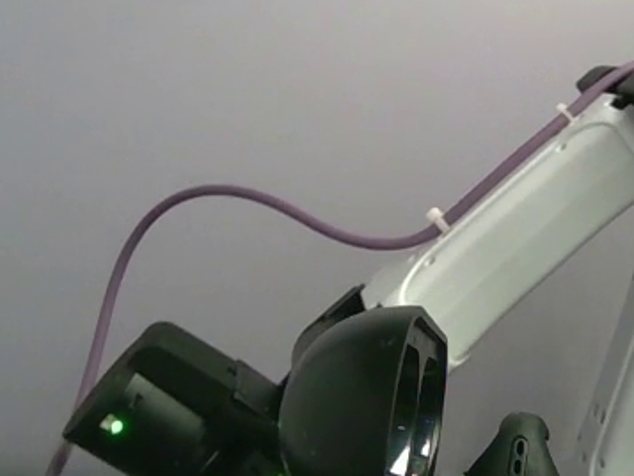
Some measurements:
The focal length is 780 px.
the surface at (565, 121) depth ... 0.416 m
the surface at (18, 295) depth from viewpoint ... 0.889 m
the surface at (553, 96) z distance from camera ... 0.717 m
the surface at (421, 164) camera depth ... 0.764 m
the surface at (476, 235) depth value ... 0.399 m
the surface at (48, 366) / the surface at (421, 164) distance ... 0.448 m
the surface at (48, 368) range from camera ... 0.901 m
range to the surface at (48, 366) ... 0.900 m
